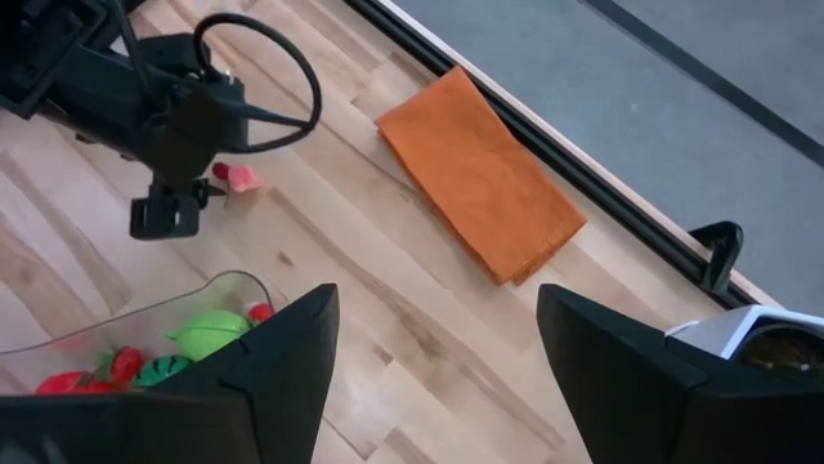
the orange cloth at (513, 218) lateral side relative to the gripper - Right.
TCP advance needed to reach the red strawberry at (56, 382) - 20.2 cm.
finger alignment to the red strawberry at (56, 382) - Left 32.7 cm, down 19.9 cm.
the orange cloth at (513, 218) along-axis offset from the gripper tips - 33.2 cm.
